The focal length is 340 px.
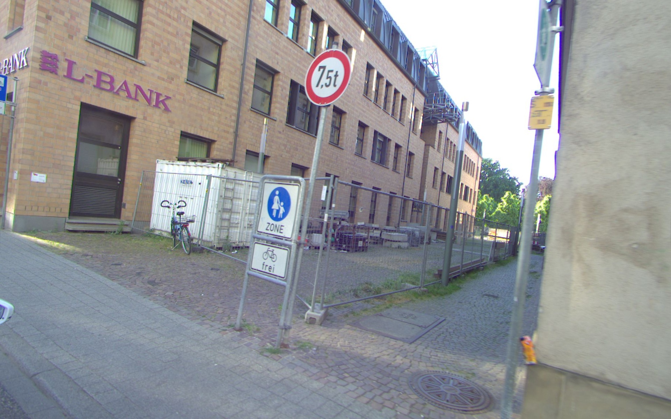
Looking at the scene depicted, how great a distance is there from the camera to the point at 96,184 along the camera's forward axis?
34.2 feet

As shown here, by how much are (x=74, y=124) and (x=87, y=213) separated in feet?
8.23

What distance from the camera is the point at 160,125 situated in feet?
37.6

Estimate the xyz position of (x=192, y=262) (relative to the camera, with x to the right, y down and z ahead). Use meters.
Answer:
(-3.19, 0.92, 7.61)

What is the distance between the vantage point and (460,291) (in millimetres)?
8588

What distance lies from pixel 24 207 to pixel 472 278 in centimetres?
1280

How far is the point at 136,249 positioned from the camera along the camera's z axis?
8491mm

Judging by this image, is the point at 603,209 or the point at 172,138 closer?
the point at 603,209

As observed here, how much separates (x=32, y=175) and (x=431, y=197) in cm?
3259

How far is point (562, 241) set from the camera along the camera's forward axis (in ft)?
7.09

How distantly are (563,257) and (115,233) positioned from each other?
11.7 meters

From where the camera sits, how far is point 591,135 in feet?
6.86

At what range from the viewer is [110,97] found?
10.2 meters

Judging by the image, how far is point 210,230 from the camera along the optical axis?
31.8ft

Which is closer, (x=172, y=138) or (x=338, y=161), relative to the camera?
(x=172, y=138)

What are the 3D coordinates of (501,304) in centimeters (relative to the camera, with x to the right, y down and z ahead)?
(361, 180, 756)

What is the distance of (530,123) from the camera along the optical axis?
2.14 meters

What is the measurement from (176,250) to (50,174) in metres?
3.89

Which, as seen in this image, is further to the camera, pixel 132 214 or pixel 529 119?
pixel 132 214

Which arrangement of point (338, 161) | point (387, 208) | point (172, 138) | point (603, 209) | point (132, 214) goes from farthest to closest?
point (387, 208) → point (338, 161) → point (172, 138) → point (132, 214) → point (603, 209)

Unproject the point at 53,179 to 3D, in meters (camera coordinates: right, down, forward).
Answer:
(-7.62, -1.02, 9.28)

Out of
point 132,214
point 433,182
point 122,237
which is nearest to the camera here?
point 122,237

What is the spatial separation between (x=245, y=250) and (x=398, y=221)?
20.7 metres
